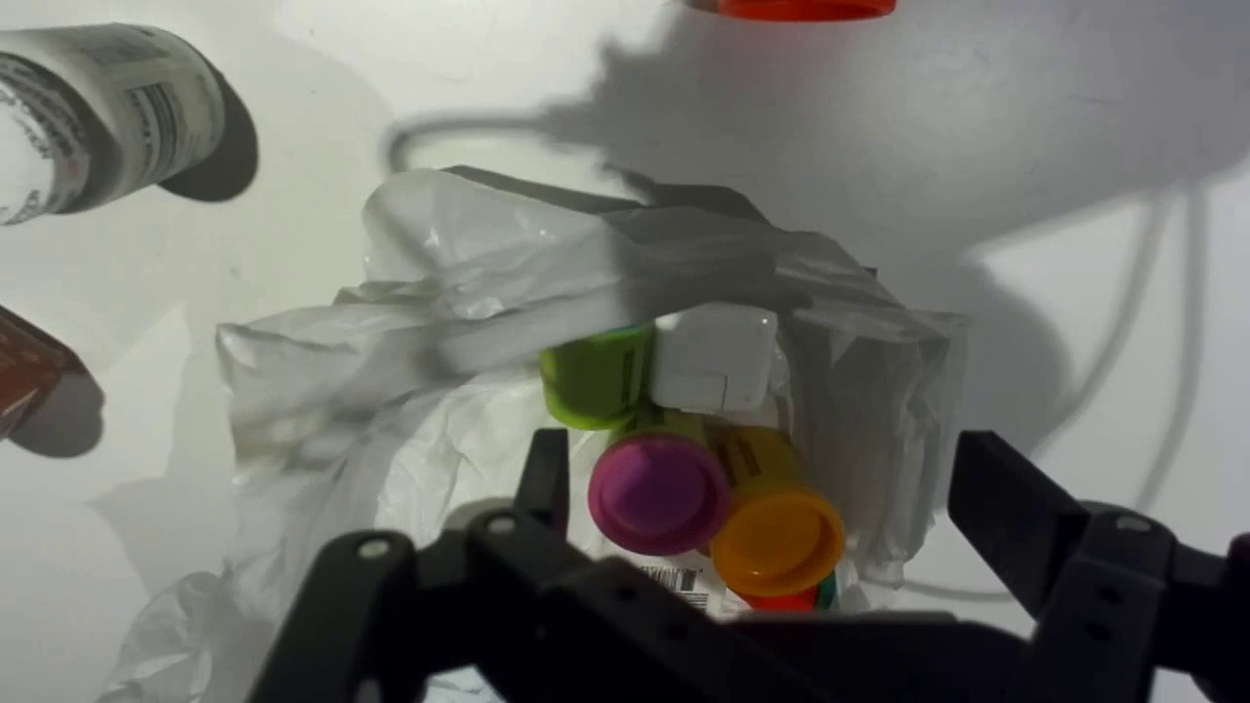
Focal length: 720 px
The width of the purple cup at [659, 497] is 0.05 meters.
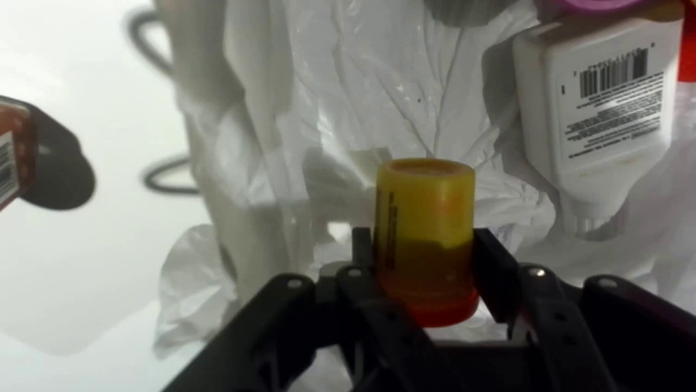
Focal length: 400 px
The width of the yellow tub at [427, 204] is 0.04 meters.
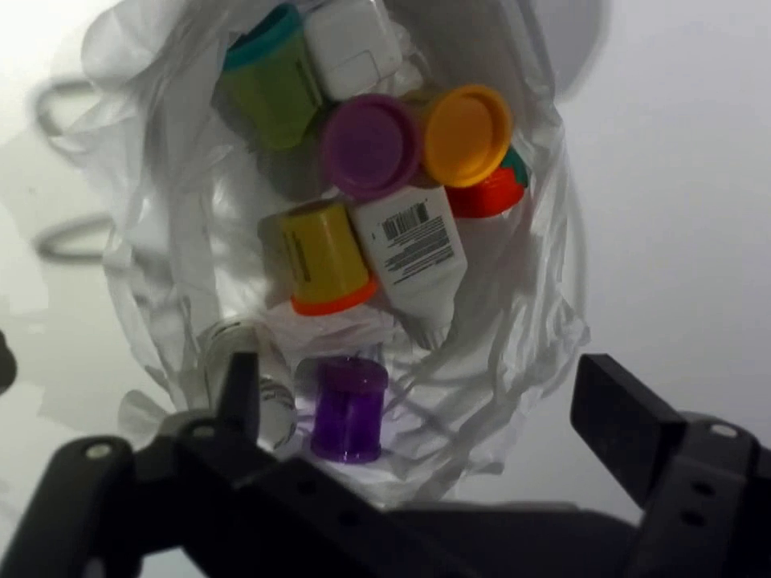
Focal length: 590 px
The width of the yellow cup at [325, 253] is 0.04 meters.
